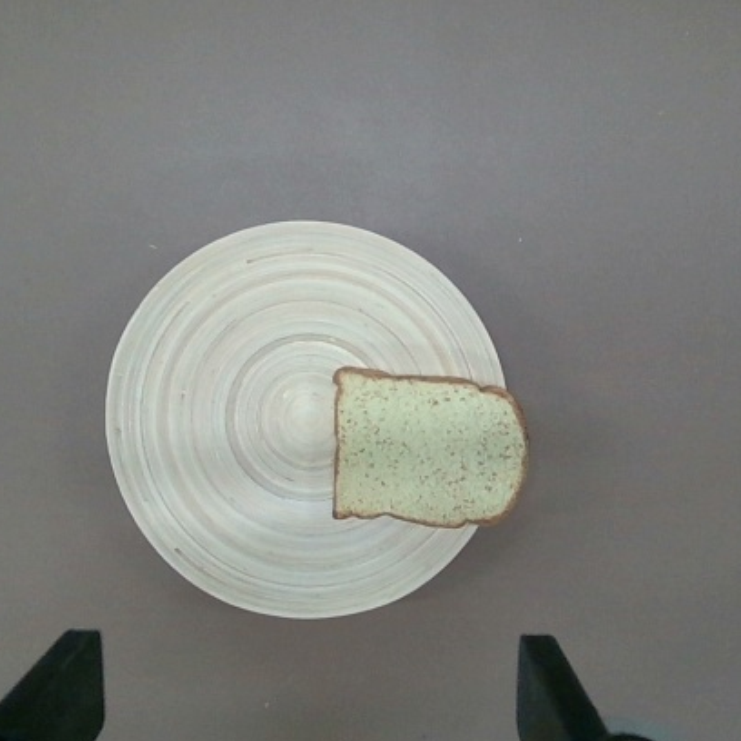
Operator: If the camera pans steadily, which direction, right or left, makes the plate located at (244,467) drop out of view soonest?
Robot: right
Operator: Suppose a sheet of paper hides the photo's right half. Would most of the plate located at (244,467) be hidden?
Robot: no
